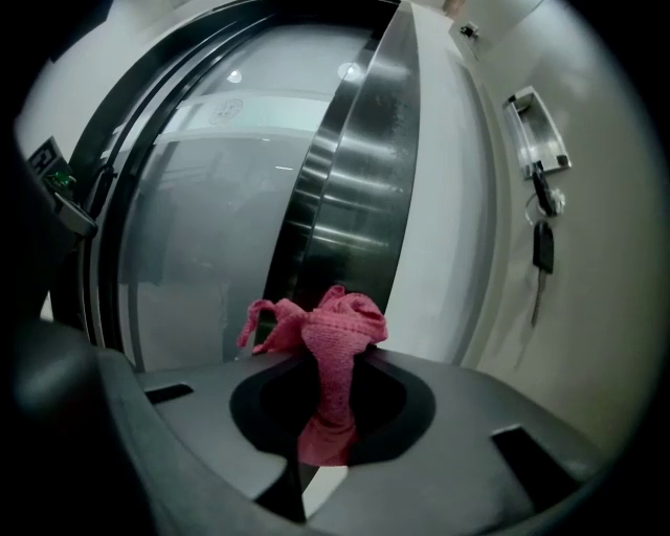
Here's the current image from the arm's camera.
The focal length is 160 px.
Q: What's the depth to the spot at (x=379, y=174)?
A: 13.6cm.
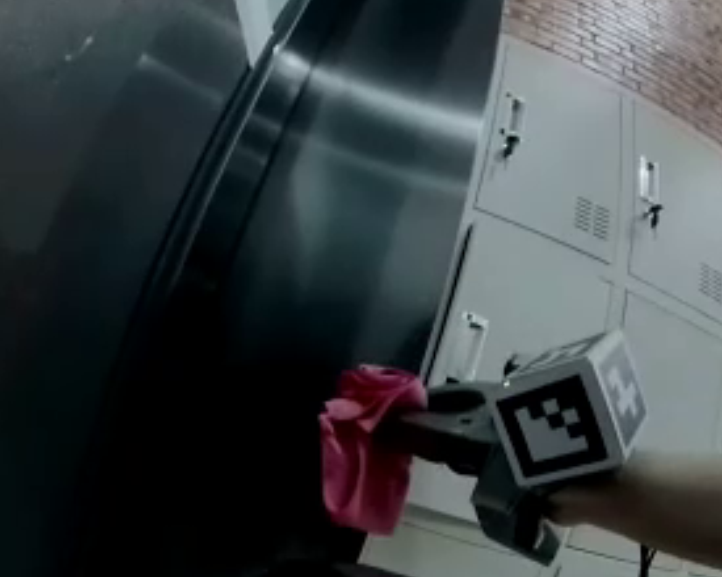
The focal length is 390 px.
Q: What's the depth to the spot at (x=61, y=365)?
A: 18.3cm.
